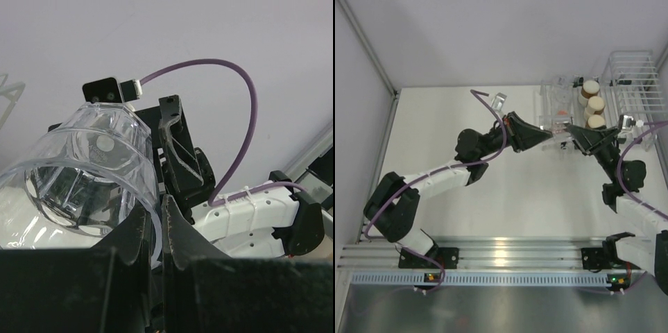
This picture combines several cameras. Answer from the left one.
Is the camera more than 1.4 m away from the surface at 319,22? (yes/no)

No.

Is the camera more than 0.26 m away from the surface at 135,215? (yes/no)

No.

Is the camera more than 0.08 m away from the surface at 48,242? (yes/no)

Yes.

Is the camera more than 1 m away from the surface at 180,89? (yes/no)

No.

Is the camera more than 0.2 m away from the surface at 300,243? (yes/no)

Yes.

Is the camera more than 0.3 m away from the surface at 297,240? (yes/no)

Yes.

